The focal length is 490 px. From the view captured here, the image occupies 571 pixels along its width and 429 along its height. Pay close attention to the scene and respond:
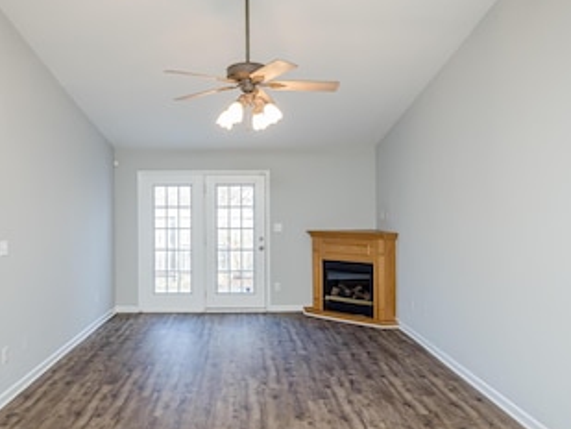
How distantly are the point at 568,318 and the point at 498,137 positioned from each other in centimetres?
146

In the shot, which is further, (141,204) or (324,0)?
(141,204)

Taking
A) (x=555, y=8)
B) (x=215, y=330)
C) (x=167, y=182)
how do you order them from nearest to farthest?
(x=555, y=8), (x=215, y=330), (x=167, y=182)

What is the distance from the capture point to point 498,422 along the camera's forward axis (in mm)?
3466

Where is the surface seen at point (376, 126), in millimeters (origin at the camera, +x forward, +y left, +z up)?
(6641, -1162, 1143)

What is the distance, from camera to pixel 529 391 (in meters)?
3.40

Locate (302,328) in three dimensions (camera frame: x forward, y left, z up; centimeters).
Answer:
(641, -19, -149)

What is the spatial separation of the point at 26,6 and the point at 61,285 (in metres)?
2.61

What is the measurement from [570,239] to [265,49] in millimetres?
2834

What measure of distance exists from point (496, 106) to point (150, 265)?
5190 millimetres

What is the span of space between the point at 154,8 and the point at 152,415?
3080 mm

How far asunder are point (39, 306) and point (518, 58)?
14.2ft

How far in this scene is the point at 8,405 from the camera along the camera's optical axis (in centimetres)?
352

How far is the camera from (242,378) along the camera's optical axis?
4.33 meters

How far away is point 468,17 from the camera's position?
4163mm

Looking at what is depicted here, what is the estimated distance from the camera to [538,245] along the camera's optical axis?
10.9ft

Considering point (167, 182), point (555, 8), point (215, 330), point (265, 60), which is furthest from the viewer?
point (167, 182)

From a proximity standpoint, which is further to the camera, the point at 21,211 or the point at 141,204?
the point at 141,204

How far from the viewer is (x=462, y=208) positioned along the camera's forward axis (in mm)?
4506

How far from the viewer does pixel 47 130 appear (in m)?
4.52

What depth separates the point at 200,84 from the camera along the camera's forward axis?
198 inches

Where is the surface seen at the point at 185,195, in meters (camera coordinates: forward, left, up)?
(7.35, 1.53, 0.28)

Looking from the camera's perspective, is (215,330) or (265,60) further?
(215,330)
